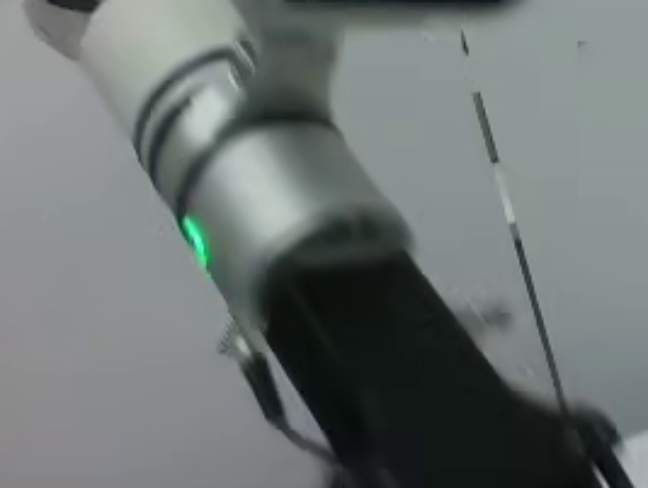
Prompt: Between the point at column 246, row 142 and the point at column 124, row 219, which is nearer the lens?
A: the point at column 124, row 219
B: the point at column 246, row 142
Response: B

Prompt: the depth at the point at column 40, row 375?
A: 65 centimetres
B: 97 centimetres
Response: B

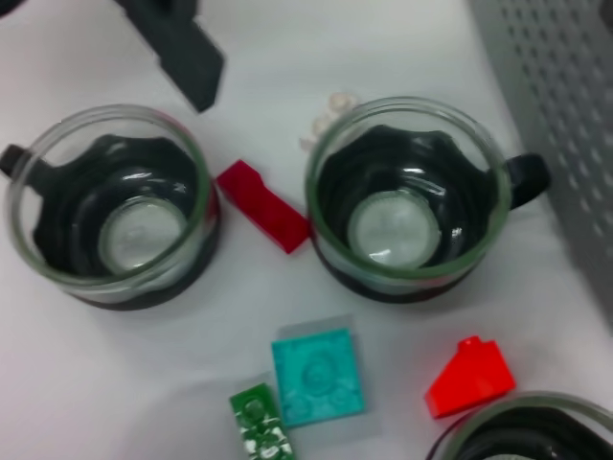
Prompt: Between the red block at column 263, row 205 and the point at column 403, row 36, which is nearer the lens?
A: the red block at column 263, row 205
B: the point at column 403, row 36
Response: A

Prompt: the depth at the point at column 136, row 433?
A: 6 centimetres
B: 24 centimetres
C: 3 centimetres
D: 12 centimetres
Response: B

